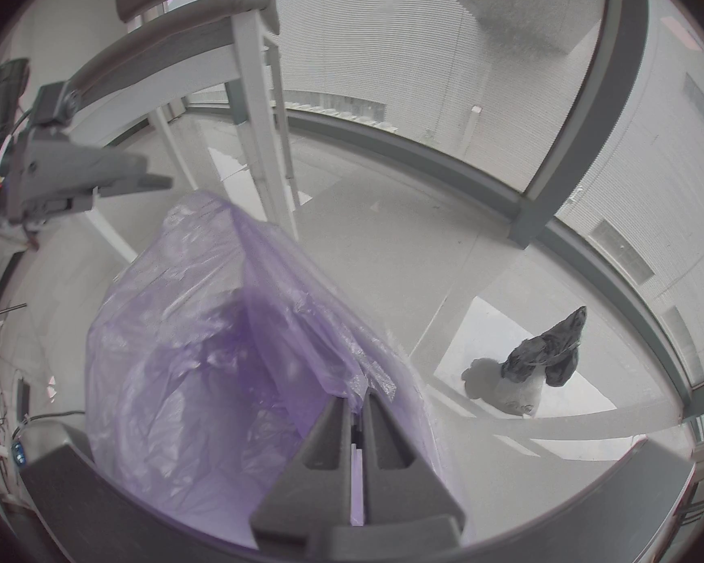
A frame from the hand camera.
Q1. How far off is the spot at pixel [532, 220] from whoever took this picture in inches? A rough figure will do.
A1. About 17 inches from the camera.

Q2. Estimate the distance from the camera to the spot at pixel [464, 185]. [inches] A rough figure will do.
A2. 23 inches, roughly.

Q3. How much distance separates the camera from the spot at pixel [491, 414] in inches? A rough figure will do.
A3. The depth is 12 inches.

Q4. Camera distance of the spot at pixel [342, 169] in inches? A rough figure will do.
A4. It's 26 inches away.

